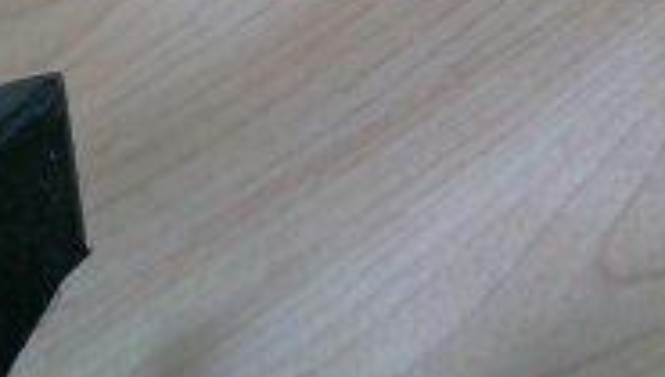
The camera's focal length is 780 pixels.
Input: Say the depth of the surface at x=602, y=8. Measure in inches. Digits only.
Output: 5.8
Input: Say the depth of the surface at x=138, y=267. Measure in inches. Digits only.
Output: 5.1
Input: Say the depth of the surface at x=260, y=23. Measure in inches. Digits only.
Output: 6.0
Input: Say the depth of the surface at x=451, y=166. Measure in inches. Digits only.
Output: 5.3
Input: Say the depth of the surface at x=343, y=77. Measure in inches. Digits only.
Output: 5.7
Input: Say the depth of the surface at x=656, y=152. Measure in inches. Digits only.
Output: 5.2
